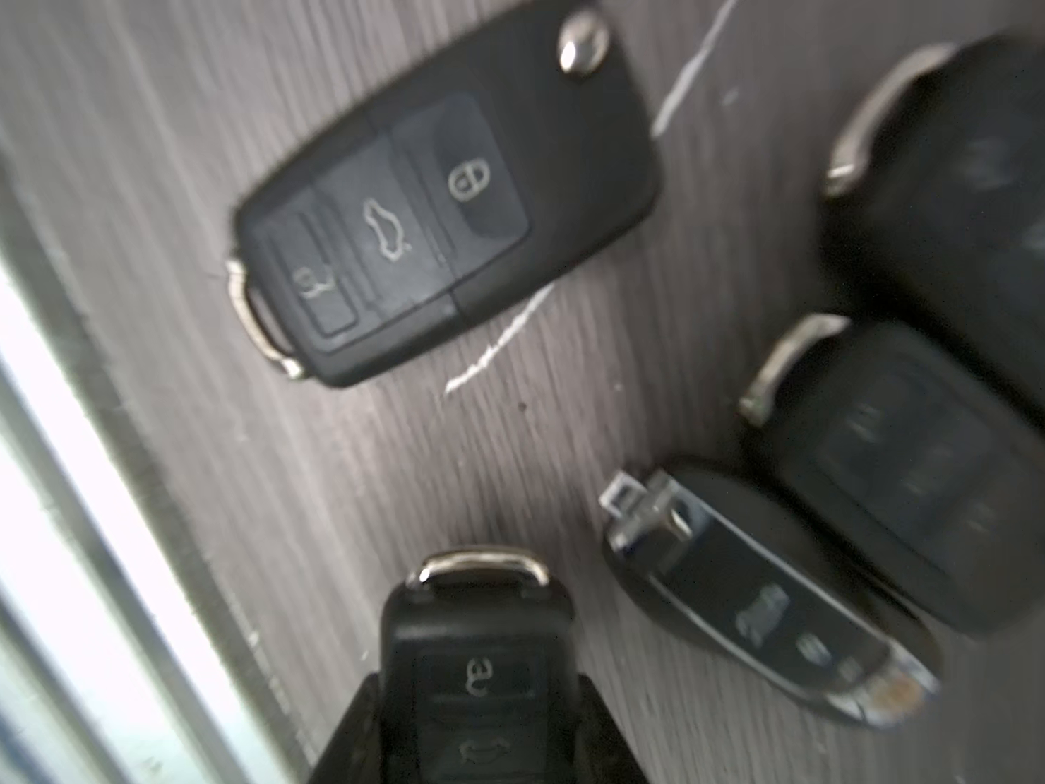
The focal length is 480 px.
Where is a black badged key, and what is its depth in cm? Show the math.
Location: (477, 660)
Edges: (382, 697), (577, 697)
Apparent size = 577 − 382 = 195 px
Real size ≈ 3.1 cm
Distance from the camera = focal length × real size / apparent size = 480 × 3.1 / 195 = 7.6 cm
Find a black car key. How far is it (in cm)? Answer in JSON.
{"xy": [491, 169], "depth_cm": 6.6}
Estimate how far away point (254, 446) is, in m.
0.10
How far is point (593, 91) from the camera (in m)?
0.06
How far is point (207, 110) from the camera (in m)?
0.08
